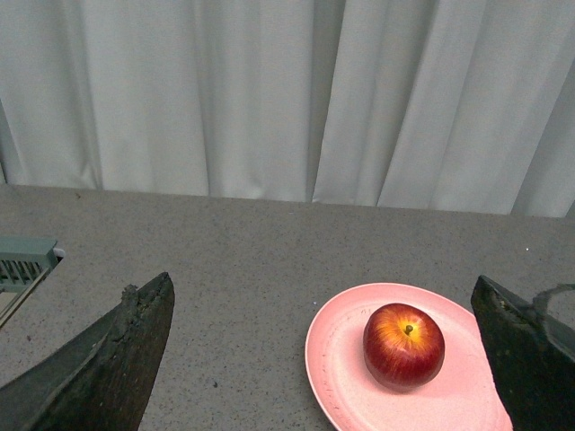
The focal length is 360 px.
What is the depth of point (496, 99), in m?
0.58
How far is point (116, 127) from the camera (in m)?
0.63
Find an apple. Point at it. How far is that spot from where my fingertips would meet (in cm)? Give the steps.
Where the fingertips would meet: pixel (323, 286), depth ≈ 10.2 cm
Apple: pixel (403, 346), depth ≈ 33.7 cm
Forward = object depth - fingertip depth = 33.7 - 10.2 = 23.5 cm
Right of the fingertips ≈ 10.0 cm
Down from the fingertips ≈ 10.0 cm
Distance = sqrt(forward^2 + right^2 + down^2) = sqrt(23.5^2 + 10.0^2 + 10.0^2) = 27.4 cm
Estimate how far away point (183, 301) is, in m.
0.47
